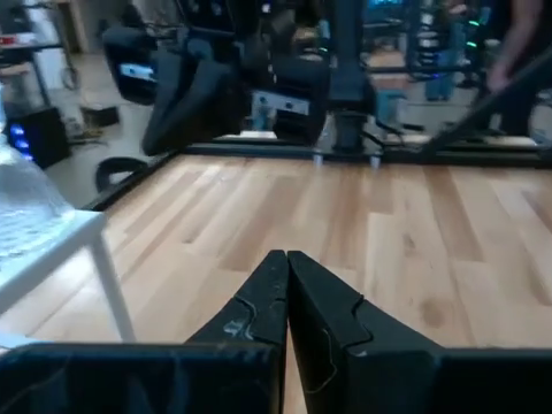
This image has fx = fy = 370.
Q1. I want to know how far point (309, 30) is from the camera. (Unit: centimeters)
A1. The depth is 37.7 cm.

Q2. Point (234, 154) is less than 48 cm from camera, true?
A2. nope

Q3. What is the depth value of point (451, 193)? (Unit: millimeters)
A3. 608 mm.

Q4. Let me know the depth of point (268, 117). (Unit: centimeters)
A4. It's roughly 28.2 cm from the lens.

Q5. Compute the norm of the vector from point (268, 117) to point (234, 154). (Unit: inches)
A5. ~21.2 in

